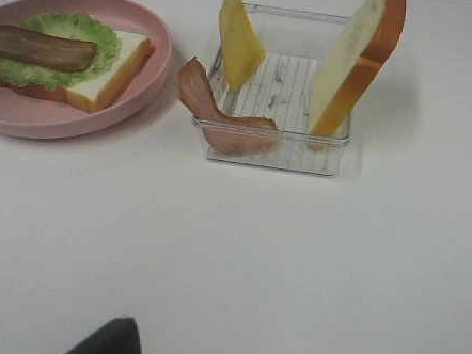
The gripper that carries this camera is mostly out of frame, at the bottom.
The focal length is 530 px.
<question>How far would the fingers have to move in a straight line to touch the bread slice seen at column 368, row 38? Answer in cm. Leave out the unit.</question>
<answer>34.3</answer>
